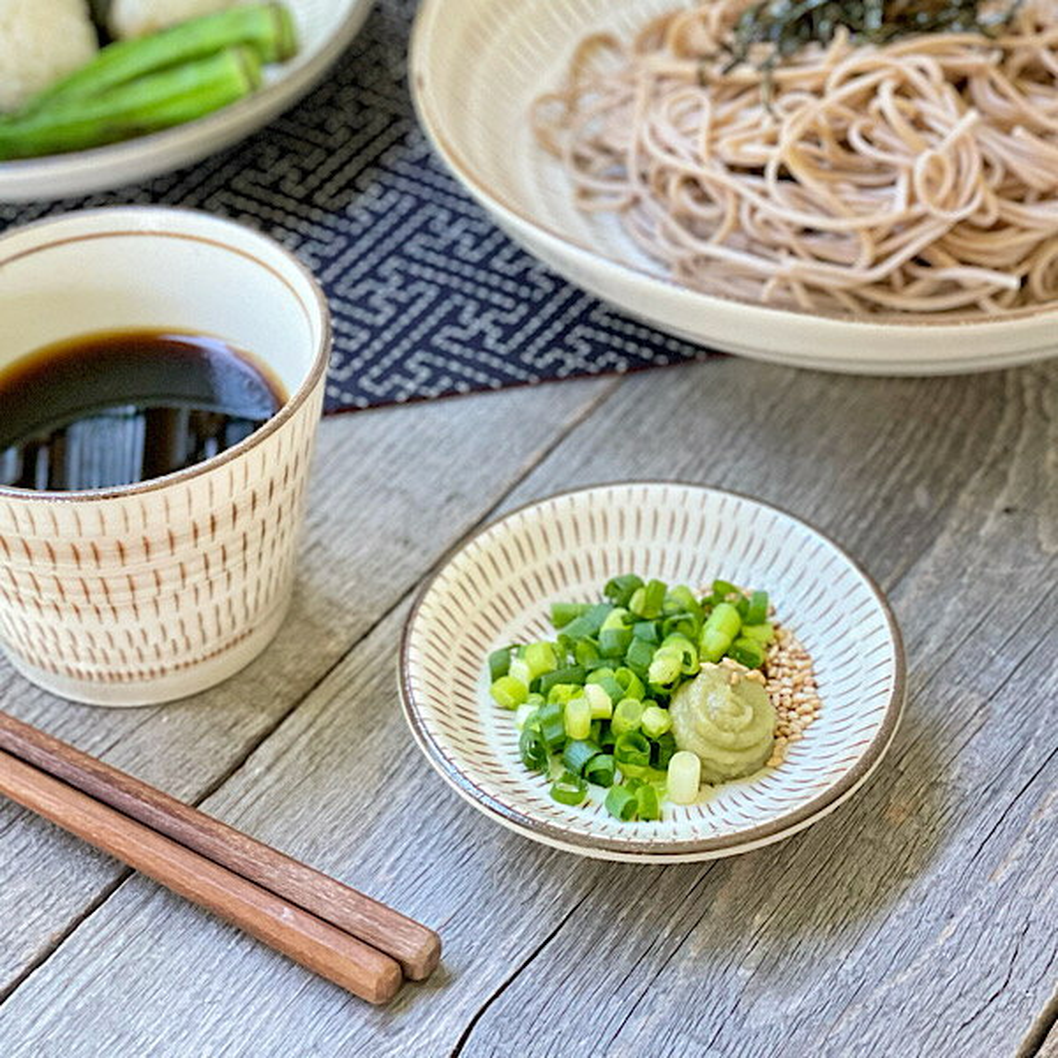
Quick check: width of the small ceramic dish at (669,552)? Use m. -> 0.104 m
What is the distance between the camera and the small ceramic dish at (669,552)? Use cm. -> 51.3 cm
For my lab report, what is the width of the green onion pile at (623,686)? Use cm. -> 5.6 cm
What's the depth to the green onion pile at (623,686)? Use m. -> 0.470 m
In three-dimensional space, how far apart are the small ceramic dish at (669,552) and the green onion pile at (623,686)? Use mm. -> 52 mm
